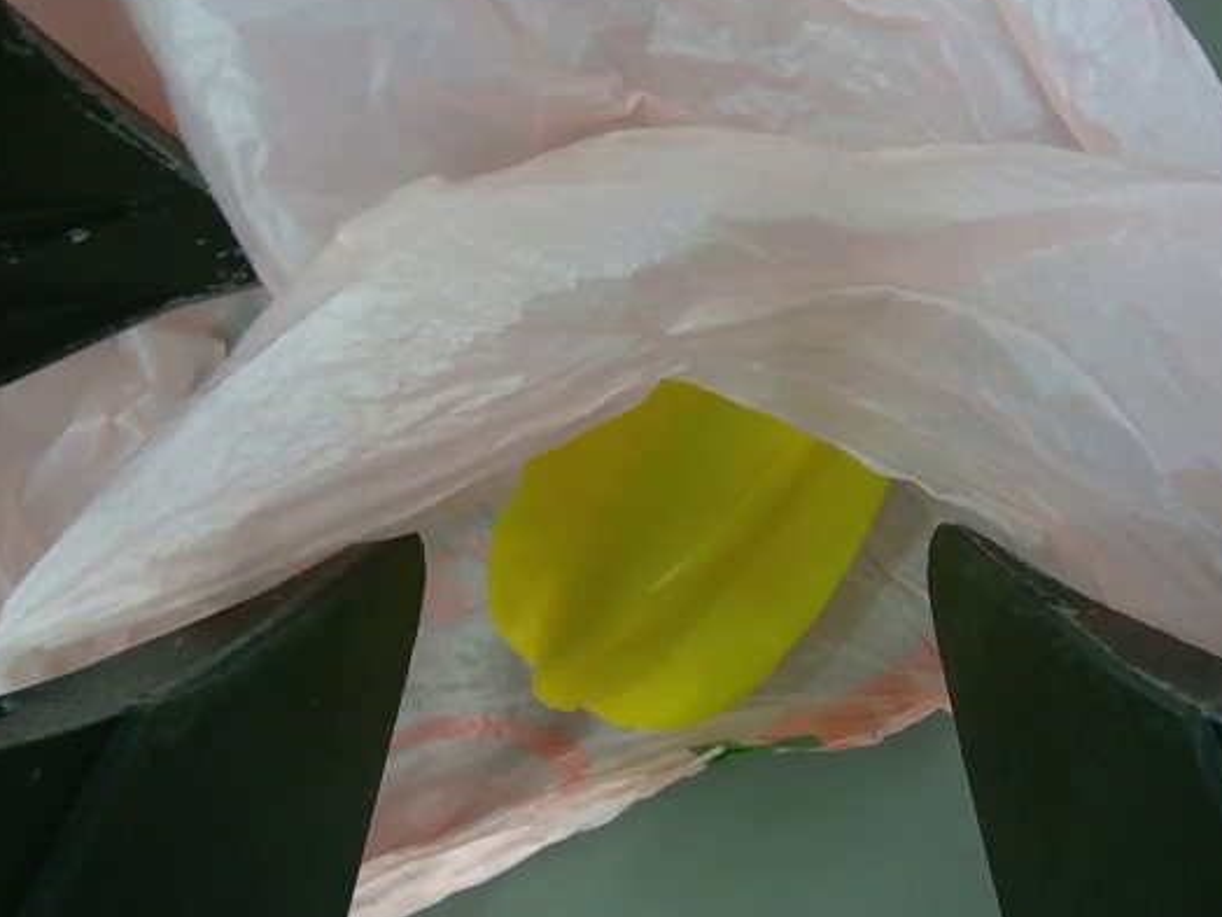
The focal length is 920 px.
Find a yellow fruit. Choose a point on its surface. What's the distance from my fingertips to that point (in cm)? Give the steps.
Where the fingertips would meet: pixel (674, 545), depth ≈ 14.9 cm
Yellow fruit: pixel (663, 577), depth ≈ 16.4 cm
Forward = object depth − fingertip depth = 16.4 − 14.9 = 1.5 cm
Right of the fingertips ≈ -0.2 cm
Down from the fingertips ≈ 0.8 cm
Total distance = √(forward² + right² + down²) = √(1.5² + (-0.2)² + 0.8²) = 1.7 cm
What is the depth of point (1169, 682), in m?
0.085
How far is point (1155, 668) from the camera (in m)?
0.089
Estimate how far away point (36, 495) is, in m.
0.208
